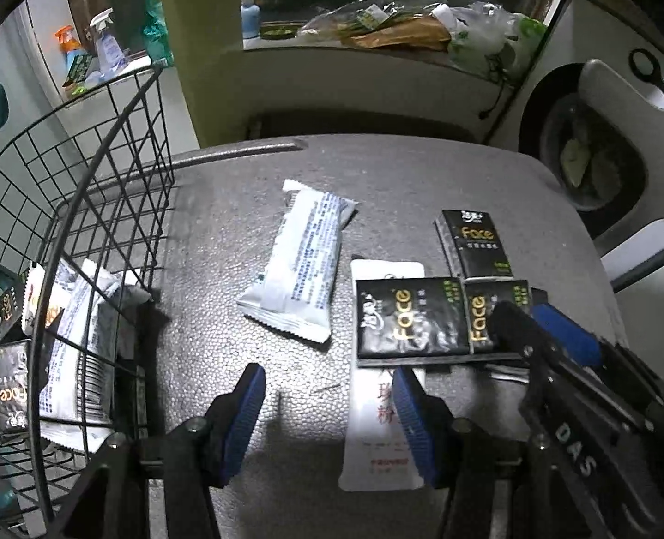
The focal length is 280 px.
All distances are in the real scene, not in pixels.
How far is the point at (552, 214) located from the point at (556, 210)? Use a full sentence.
Going straight from the point at (552, 214) to the point at (556, 210) covers 2 cm.
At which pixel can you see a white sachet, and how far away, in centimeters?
(377, 448), 14 cm
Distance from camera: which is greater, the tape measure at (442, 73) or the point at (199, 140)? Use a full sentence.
I'd need a view that shows the tape measure, and this one doesn't.
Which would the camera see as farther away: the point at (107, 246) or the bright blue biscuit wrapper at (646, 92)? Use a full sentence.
This photo doesn't show any bright blue biscuit wrapper.
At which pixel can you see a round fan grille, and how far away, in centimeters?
There isn't a round fan grille in this view.
